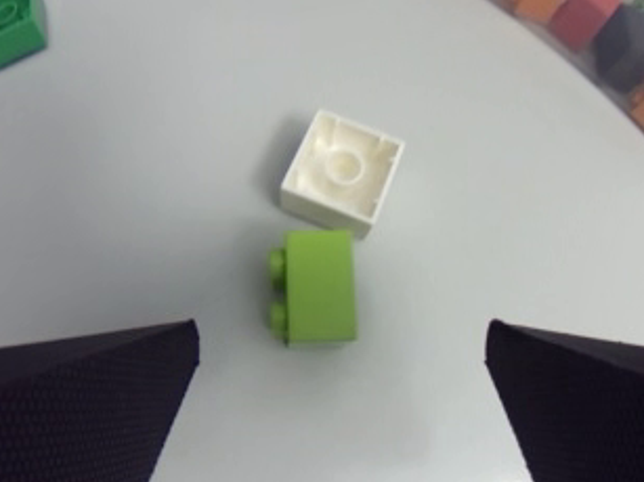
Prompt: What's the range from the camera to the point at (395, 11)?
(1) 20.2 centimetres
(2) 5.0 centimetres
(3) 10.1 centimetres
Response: 1

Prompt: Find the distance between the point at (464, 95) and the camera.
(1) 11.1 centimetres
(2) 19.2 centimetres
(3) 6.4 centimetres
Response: 2

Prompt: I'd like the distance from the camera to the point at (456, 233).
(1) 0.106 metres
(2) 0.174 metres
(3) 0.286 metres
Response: 2

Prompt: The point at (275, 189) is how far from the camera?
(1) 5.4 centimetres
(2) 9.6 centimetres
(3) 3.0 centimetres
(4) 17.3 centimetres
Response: 4

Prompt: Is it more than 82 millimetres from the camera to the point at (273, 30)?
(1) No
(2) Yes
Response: 2

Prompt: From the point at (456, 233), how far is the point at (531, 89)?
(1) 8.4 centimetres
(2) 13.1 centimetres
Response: 1

